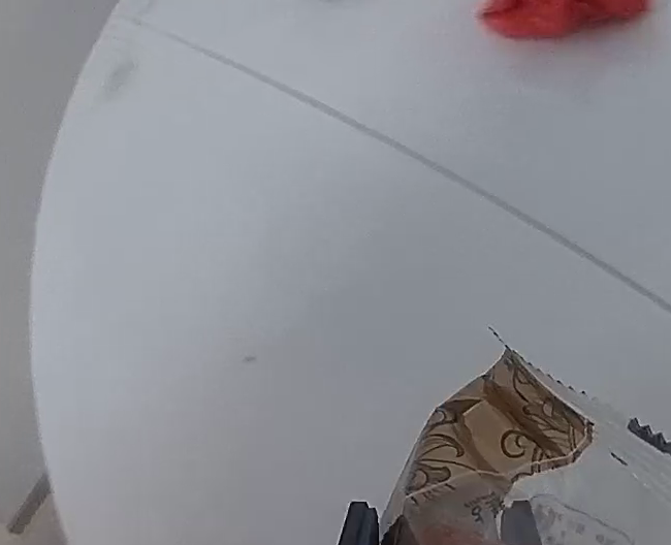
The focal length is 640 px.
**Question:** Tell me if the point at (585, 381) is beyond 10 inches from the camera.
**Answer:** no

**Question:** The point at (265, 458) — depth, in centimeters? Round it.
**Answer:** about 23 centimeters

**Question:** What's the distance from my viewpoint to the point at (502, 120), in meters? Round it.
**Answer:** about 0.26 meters

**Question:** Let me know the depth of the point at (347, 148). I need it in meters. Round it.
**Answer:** about 0.29 meters

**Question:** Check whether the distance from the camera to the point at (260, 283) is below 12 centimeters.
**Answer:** no

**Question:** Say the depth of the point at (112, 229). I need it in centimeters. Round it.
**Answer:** about 33 centimeters

